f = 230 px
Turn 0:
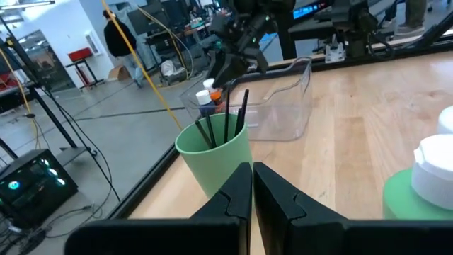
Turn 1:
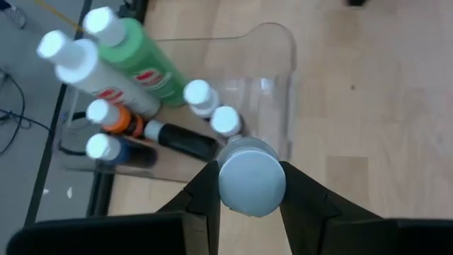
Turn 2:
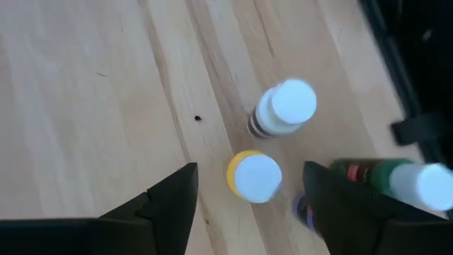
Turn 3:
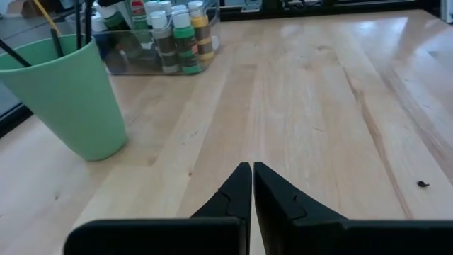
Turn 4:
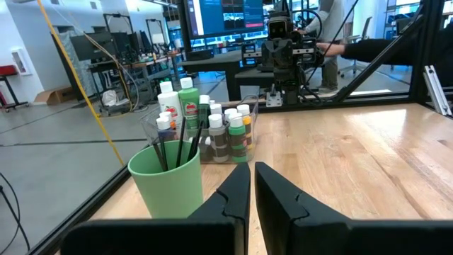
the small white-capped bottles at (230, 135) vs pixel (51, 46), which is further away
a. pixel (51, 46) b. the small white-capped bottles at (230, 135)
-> a.
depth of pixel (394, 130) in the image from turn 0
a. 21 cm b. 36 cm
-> b.
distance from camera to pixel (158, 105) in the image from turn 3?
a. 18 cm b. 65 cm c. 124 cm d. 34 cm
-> d.
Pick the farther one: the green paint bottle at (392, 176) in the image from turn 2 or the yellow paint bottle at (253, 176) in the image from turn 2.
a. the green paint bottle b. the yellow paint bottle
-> a.
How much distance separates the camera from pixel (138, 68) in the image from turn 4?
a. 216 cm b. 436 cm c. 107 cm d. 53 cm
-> b.
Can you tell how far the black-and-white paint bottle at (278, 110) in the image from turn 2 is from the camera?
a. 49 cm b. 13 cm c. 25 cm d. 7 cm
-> b.
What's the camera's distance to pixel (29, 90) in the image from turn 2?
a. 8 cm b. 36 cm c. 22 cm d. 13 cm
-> c.
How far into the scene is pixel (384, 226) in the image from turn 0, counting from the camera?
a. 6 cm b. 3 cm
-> b.
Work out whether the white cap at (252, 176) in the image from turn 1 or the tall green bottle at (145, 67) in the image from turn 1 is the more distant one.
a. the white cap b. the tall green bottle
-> b.
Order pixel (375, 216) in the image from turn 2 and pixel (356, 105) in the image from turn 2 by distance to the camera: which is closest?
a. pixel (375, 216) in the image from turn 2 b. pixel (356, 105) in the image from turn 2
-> a.
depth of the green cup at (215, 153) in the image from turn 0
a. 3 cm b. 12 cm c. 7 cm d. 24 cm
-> d.
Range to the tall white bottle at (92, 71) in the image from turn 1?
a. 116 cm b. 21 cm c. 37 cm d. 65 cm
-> b.
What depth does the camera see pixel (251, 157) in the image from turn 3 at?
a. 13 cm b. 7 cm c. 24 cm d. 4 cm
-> c.
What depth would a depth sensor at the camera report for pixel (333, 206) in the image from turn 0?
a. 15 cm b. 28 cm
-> b.
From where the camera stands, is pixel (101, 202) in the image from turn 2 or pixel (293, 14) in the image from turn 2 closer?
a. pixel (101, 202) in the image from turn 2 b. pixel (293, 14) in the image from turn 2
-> a.
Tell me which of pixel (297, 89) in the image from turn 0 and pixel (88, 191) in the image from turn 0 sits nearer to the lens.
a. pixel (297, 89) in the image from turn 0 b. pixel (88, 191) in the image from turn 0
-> a.
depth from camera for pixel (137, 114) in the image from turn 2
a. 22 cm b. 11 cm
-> a.
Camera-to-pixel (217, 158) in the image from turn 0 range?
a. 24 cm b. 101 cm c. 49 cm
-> a.
